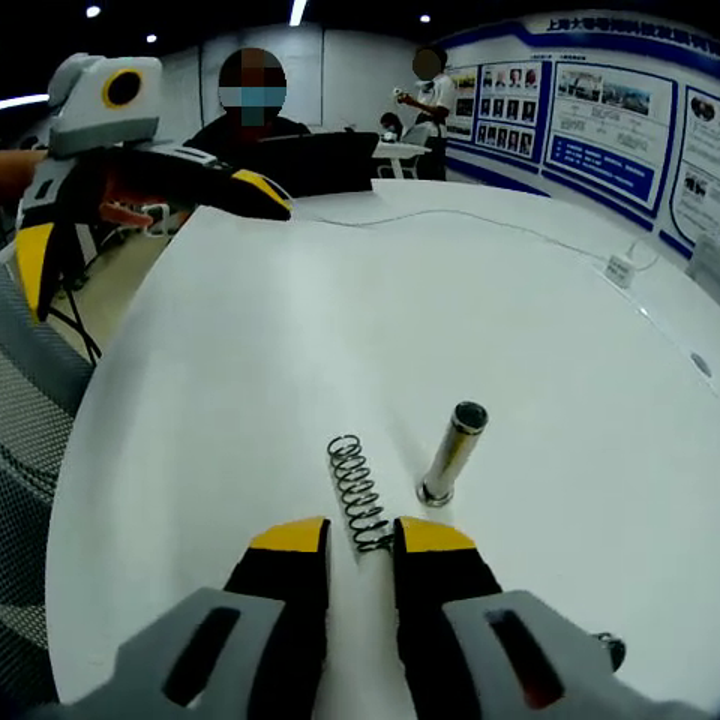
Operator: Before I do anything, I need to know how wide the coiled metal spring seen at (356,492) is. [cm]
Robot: 1.7
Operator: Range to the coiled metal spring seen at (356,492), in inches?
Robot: 5.1
